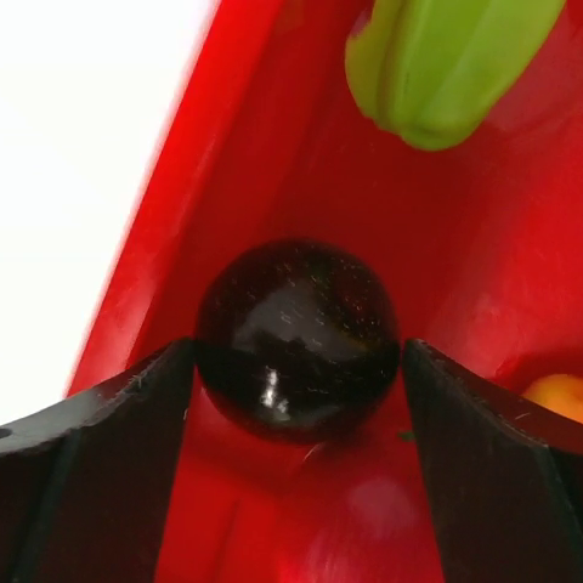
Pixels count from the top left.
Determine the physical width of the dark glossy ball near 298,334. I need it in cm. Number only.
6.1
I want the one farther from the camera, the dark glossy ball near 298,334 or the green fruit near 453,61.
dark glossy ball
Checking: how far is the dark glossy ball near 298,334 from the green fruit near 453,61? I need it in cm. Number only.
8.3
